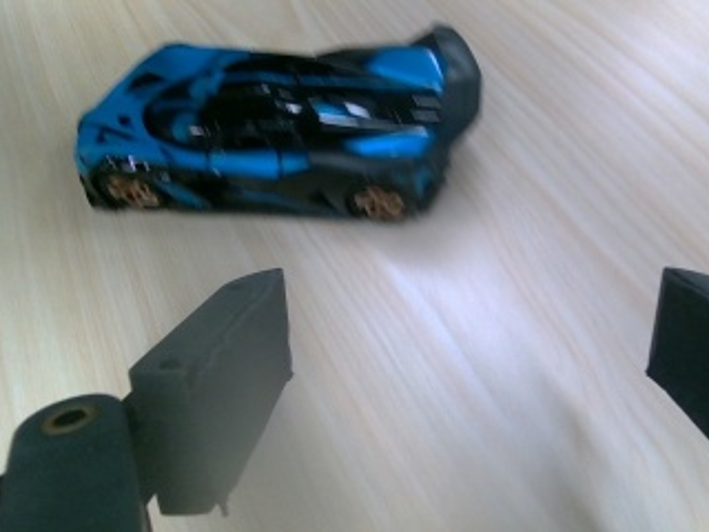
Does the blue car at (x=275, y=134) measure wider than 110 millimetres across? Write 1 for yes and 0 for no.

0

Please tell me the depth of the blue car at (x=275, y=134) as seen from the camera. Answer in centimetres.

15.7 centimetres.

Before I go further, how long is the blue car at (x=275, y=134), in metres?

0.139 metres.

